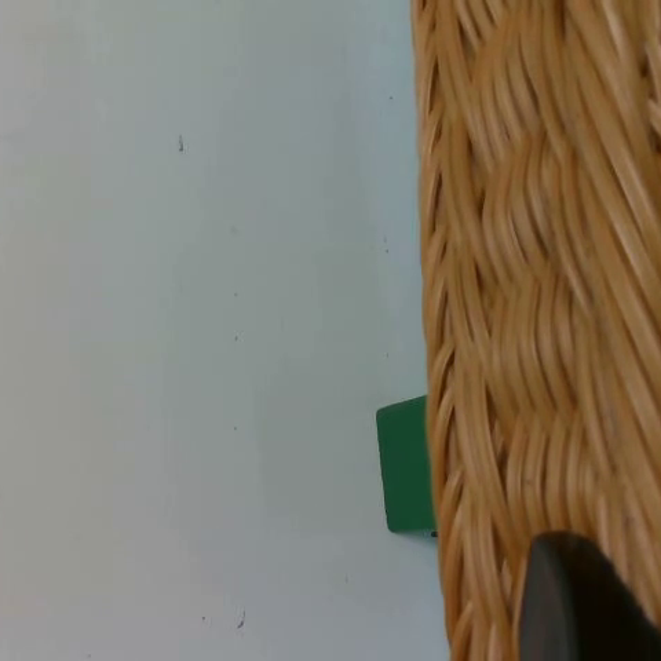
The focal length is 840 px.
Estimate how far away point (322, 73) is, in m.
0.408
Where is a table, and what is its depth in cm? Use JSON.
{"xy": [120, 346], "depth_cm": 30.7}
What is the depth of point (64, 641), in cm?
26.9
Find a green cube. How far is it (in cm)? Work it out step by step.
Location: (406, 467)
Edge pixels: (400, 403), (411, 533)
Apparent size = sqrt((411 - 400)^2 + (533 - 403)^2) = 130 px
Physical size ≈ 5.3 cm
Distance from the camera = focal length * physical size / apparent size = 840 * 5.3 / 130 = 34.2 cm
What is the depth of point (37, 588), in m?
0.269
